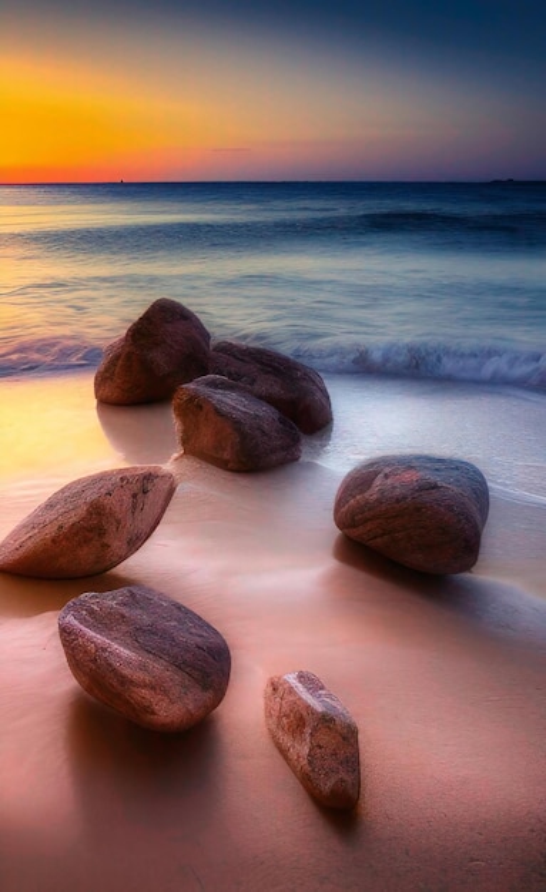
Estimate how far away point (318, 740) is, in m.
1.971
